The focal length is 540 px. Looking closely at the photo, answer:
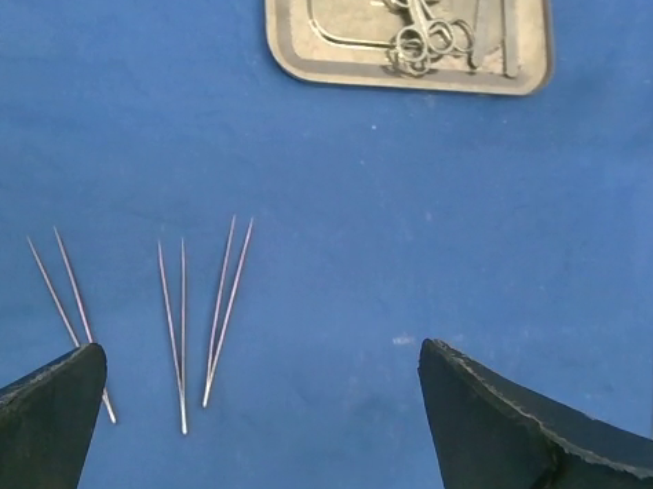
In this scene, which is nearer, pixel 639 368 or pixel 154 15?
pixel 154 15

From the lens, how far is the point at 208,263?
1.198ft

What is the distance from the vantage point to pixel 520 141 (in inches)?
17.99

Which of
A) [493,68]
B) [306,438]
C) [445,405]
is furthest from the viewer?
[493,68]

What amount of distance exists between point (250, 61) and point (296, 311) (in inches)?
7.28

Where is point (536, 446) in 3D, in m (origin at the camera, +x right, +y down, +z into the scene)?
(0.032, 0.031, 0.082)

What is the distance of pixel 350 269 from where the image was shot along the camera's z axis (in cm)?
39.5

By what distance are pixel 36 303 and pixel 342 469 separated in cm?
23.6

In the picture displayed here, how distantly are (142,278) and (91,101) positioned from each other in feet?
0.41

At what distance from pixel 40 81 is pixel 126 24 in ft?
0.23

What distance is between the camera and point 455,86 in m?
0.44

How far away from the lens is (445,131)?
0.44 meters

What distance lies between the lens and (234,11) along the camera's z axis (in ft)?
1.29

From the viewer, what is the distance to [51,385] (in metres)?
0.11

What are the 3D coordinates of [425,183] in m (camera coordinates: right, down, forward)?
(0.076, -0.047, 0.424)

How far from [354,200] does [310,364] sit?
12.4cm

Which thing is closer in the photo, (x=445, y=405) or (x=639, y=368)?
(x=445, y=405)

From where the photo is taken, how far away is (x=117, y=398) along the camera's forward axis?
338 mm

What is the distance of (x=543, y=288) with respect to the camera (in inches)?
17.44

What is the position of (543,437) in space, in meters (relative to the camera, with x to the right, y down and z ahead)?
(0.033, 0.029, 0.082)

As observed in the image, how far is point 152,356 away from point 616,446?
31.5cm

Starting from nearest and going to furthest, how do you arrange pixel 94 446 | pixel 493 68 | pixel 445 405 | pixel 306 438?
pixel 445 405, pixel 94 446, pixel 306 438, pixel 493 68

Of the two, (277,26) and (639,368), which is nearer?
(277,26)
